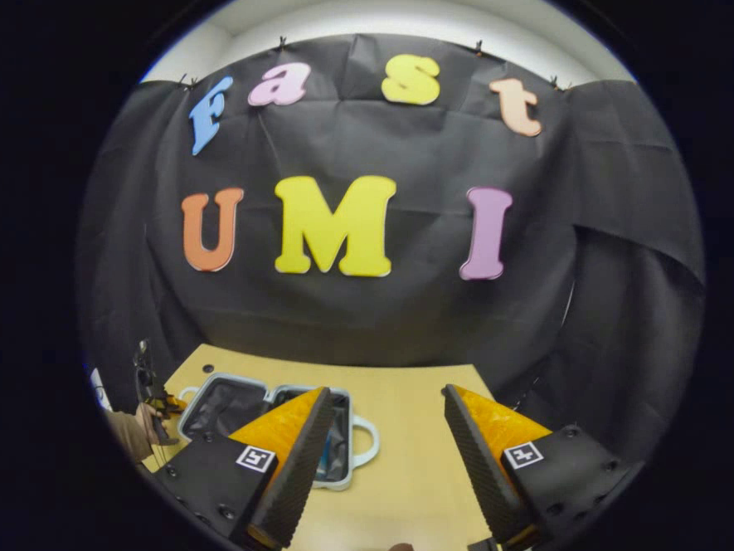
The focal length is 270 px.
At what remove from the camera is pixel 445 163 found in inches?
27.92

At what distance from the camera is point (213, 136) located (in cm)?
72.5

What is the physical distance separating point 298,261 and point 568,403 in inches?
48.05

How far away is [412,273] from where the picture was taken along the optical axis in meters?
0.780

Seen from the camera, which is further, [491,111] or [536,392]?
[536,392]

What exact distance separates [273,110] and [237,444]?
949 millimetres

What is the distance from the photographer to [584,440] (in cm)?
5.6

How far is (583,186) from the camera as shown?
710 mm

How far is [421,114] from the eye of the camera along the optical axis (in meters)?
0.674

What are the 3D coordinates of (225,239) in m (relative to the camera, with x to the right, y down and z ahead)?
(-0.469, -0.146, 0.811)

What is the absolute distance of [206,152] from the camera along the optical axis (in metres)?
0.741

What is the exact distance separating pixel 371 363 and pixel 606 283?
922mm

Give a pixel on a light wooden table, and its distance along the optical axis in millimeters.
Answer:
[403, 475], 449 millimeters

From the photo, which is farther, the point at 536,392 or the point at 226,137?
the point at 536,392

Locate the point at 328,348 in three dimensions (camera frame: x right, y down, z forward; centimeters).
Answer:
(-12.9, 27.4, 87.4)

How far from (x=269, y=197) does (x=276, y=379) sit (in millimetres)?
656

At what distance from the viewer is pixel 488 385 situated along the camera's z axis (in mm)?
892

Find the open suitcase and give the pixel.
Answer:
(221, 405)
